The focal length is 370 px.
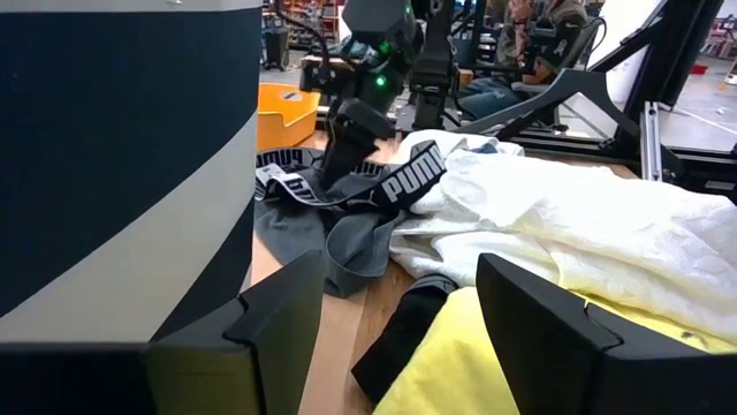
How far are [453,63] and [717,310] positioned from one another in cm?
54.0

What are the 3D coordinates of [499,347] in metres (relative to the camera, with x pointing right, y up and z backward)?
(0.032, -0.035, -0.094)

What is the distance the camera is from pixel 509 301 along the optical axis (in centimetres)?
8.8

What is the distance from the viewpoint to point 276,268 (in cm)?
37.5

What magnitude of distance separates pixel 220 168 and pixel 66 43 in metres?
0.107

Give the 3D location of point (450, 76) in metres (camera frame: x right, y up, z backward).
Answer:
(0.143, 0.243, -0.674)

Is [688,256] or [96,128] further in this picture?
[688,256]

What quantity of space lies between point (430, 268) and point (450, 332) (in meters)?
0.110

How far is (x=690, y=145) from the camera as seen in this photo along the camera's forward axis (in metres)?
0.778

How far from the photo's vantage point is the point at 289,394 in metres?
0.074

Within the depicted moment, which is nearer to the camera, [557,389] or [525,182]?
[557,389]

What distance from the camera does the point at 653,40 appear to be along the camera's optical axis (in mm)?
660

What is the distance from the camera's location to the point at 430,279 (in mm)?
304

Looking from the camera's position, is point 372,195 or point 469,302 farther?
point 372,195

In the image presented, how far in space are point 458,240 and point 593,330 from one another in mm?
260

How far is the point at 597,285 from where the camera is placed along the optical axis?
0.876 ft

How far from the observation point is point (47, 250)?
0.097 meters

